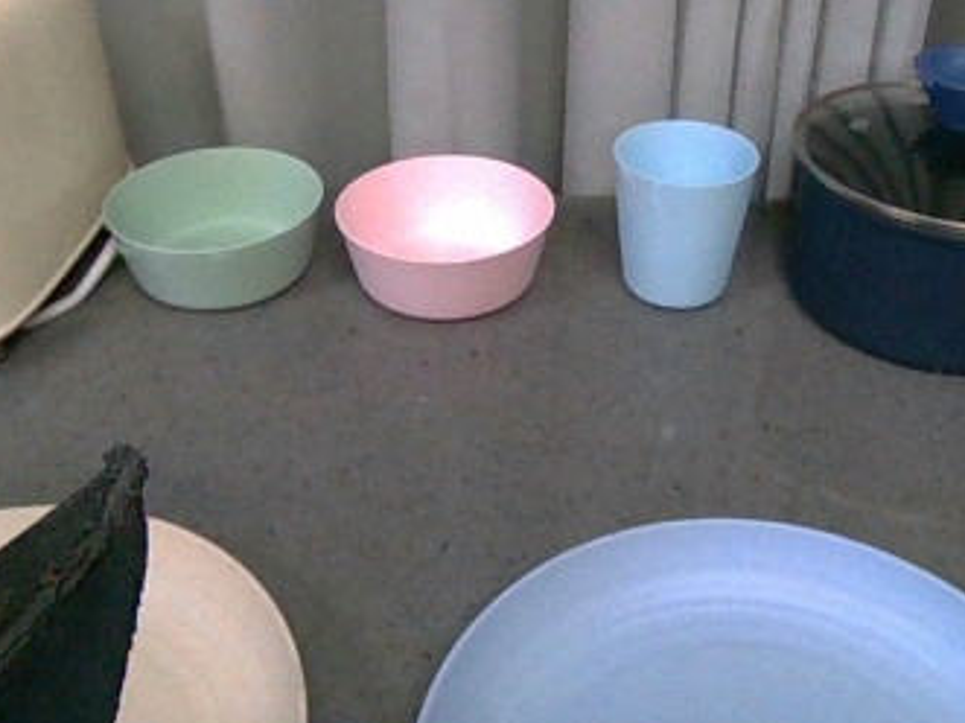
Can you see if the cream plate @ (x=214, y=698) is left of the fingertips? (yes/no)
Yes.
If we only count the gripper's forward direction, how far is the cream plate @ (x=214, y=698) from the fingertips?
Approximately 18.6 centimetres.
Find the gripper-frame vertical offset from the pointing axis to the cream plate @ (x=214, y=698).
25.9 centimetres down.
